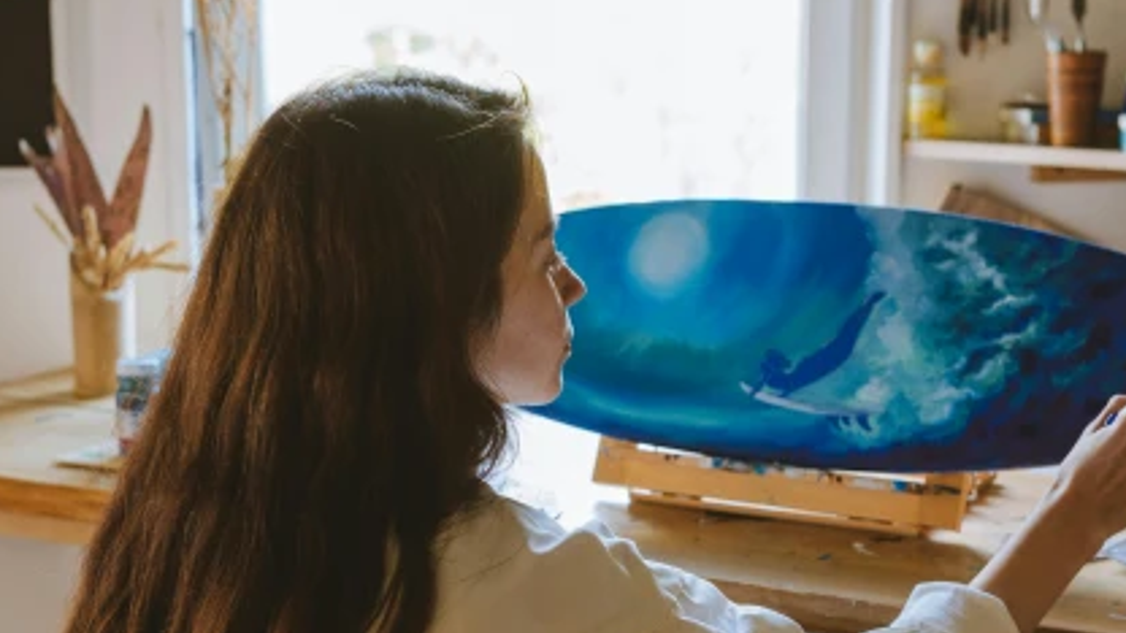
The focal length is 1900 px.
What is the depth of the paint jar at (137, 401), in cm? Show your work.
Opposite edges: (161, 350), (121, 454)
Real size ~ 10.6 cm
Size in pixels = sqrt((161 - 121)**2 + (454 - 350)**2) = 111 px
Distance from the camera = focal length * real size / size in pixels = 1900 * 10.6 / 111 = 181.4 cm
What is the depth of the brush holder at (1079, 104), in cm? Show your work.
Opposite edges: (1075, 49), (1075, 148)
Real size ~ 11.2 cm
Size in pixels = 148 - 49 = 99 px
Distance from the camera = focal length * real size / size in pixels = 1900 * 11.2 / 99 = 214.9 cm
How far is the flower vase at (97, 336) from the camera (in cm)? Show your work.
Opposite edges: (81, 280), (81, 400)
Real size ~ 13.7 cm
Size in pixels = 400 - 280 = 120 px
Distance from the camera = focal length * real size / size in pixels = 1900 * 13.7 / 120 = 216.9 cm
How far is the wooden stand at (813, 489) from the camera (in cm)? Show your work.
Opposite edges: (592, 473), (970, 509)
Real size ~ 31.9 cm
Size in pixels = sqrt((970 - 592)**2 + (509 - 473)**2) = 380 px
Distance from the camera = focal length * real size / size in pixels = 1900 * 31.9 / 380 = 159.5 cm
